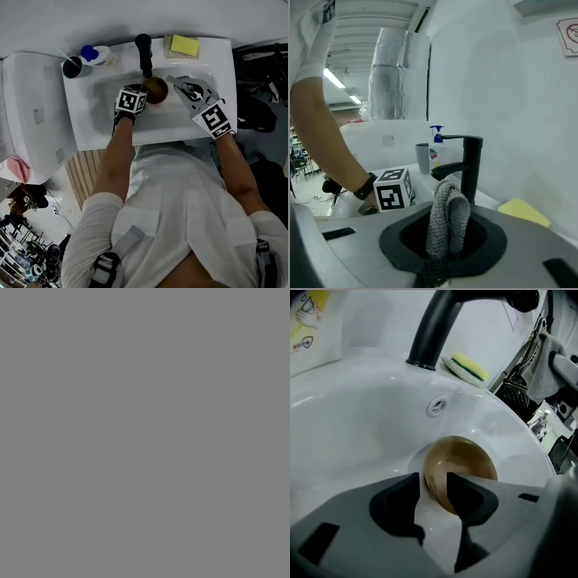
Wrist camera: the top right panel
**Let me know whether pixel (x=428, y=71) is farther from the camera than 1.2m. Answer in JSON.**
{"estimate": false}

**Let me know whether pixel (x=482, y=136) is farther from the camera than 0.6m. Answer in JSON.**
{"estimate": false}

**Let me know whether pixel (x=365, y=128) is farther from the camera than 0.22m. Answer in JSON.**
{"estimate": true}

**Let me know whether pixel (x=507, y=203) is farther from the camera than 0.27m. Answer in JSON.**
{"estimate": false}

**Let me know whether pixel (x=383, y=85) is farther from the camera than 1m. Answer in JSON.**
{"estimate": false}

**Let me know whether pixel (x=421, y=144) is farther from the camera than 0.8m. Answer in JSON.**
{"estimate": false}

